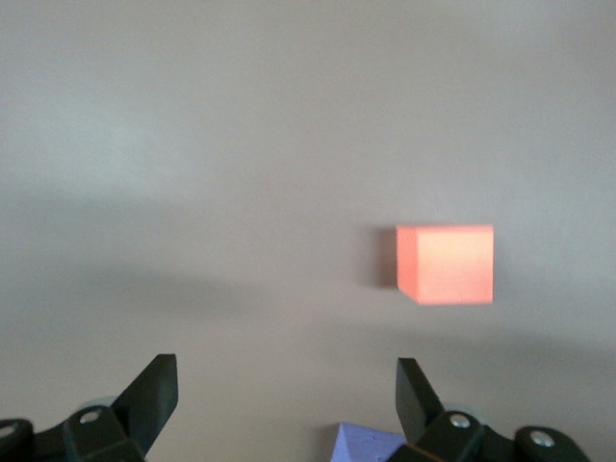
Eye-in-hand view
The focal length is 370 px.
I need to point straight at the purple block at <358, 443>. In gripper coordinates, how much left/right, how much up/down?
Move the gripper 54 mm right and 146 mm down.
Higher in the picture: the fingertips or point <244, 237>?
Point <244, 237> is higher in the picture.
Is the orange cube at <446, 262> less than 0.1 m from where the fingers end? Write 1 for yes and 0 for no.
0
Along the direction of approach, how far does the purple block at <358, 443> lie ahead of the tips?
Something like 168 mm.
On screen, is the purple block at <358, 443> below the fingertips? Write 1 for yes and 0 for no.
1.
